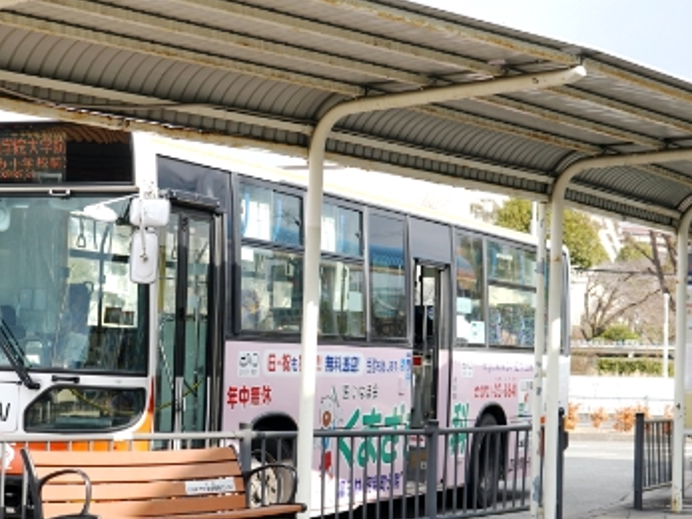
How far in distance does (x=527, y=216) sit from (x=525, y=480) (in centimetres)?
3806

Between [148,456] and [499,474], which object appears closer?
[148,456]

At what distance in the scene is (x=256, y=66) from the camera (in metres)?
9.41

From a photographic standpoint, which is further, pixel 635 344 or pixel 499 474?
pixel 635 344

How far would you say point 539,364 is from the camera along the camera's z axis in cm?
1296

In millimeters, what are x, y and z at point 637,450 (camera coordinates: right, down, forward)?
(3092, 2026, 15666)

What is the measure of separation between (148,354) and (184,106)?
193 centimetres

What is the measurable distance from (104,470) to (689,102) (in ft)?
15.7

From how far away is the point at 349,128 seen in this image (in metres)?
10.9

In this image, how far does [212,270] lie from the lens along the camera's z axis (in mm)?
11488

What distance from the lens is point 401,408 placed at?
47.8 ft

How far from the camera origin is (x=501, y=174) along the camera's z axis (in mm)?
12539

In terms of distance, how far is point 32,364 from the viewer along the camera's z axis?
33.8 feet

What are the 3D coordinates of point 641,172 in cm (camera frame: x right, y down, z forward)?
(273, -80, 1372)

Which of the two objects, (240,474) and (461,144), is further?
(461,144)

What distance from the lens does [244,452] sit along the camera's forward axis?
10369mm

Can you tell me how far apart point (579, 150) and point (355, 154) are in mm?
2345

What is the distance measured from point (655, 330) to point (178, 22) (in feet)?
217

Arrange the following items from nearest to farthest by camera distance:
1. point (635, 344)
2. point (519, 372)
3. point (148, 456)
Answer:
point (148, 456) → point (519, 372) → point (635, 344)

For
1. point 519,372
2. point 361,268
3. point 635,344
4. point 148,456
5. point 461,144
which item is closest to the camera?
point 148,456

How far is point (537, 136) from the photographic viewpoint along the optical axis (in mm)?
11707

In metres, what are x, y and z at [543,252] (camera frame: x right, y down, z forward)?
(1.79, -0.06, 13.35)

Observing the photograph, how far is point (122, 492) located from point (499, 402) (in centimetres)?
863
